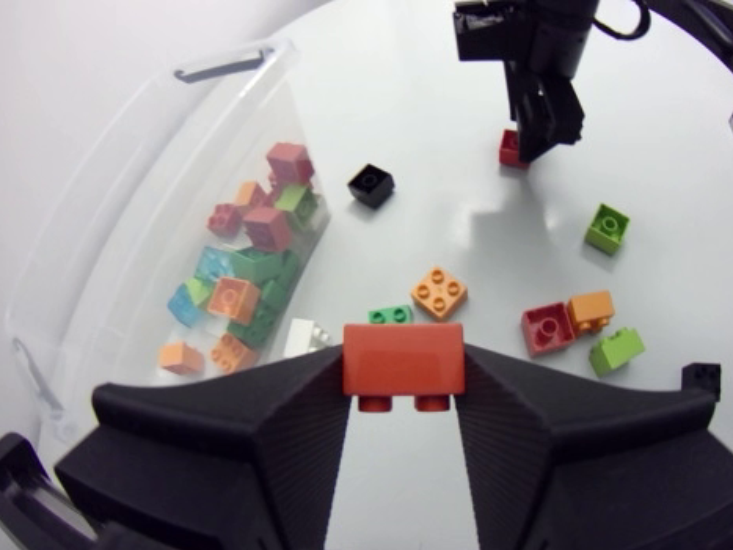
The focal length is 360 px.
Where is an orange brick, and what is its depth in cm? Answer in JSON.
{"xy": [440, 291], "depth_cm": 26.5}
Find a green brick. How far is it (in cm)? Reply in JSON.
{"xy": [608, 227], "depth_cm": 26.9}
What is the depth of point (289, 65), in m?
0.196
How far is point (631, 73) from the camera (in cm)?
38.6
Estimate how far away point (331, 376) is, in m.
0.080
